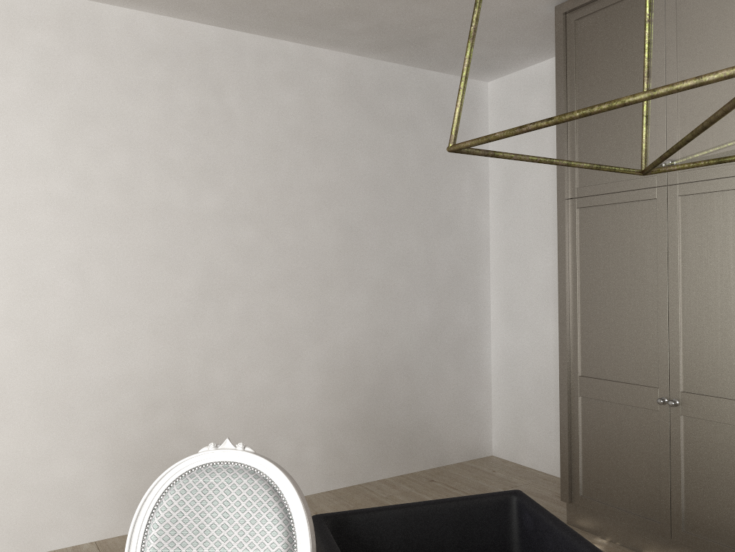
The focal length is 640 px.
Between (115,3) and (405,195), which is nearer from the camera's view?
(115,3)

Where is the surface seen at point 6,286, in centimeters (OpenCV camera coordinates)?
(-149, 4, 262)

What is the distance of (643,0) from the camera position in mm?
2564

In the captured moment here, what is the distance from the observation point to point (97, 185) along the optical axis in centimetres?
281

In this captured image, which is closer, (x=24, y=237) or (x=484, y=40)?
(x=24, y=237)

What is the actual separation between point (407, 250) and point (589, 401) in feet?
4.48

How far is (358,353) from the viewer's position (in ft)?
11.6

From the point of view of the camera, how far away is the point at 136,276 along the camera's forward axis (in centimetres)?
289

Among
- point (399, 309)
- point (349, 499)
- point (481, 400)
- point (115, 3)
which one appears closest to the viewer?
point (115, 3)

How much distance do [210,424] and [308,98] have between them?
1740 millimetres

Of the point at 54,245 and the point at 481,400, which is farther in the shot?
the point at 481,400

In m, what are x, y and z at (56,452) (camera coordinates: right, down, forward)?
(-1.33, 0.75, 2.72)

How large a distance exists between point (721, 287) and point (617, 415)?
2.29ft

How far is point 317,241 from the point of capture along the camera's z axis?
3.39 m

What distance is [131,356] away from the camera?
2.88 meters

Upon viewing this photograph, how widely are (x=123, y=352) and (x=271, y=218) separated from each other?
97 centimetres

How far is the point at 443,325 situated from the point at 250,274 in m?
1.27

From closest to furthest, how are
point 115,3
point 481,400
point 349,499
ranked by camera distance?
1. point 115,3
2. point 349,499
3. point 481,400

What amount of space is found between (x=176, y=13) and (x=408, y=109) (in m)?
1.39

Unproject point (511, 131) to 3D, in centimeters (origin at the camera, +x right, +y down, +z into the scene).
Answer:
(12, -12, 54)

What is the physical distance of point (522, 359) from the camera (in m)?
3.82

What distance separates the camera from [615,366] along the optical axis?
2690mm

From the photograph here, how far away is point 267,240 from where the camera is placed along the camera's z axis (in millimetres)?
3240
